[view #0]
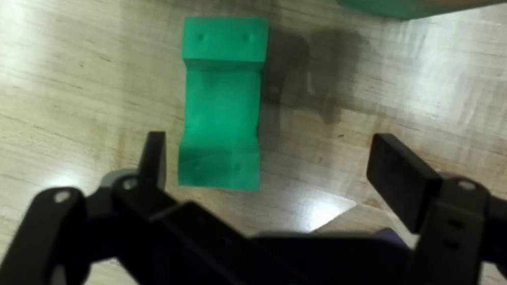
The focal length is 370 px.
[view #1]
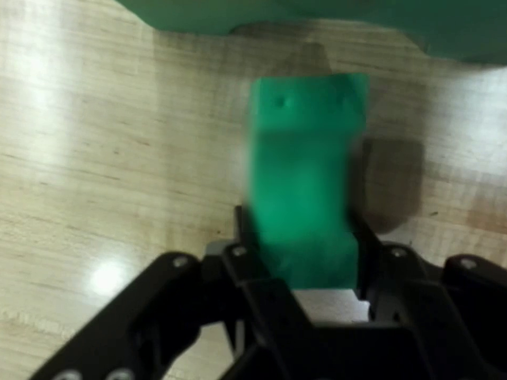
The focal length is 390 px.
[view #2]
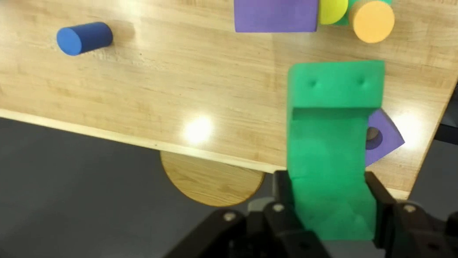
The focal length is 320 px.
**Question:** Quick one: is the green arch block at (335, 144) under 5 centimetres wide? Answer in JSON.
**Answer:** {"estimate": true}

